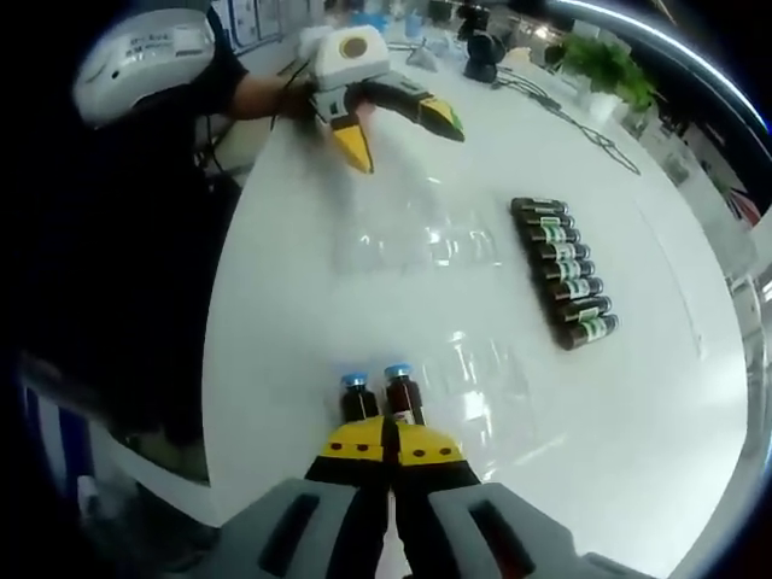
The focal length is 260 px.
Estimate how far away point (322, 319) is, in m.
0.164
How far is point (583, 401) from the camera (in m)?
0.146
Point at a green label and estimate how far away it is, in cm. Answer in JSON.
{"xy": [596, 328], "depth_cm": 15.5}
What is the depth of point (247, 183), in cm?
22.3
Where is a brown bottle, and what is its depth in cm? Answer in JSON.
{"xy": [572, 288], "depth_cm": 16.9}
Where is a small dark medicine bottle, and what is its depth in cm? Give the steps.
Position in the image: (403, 395)
Edges: (388, 398), (419, 392)
Size in the image = sqrt((419 - 388)**2 + (398 - 392)**2) = 32 px
Actual size ~ 1.5 cm
Depth = focal length * actual size / size in the image = 260 * 1.5 / 32 = 12.2 cm
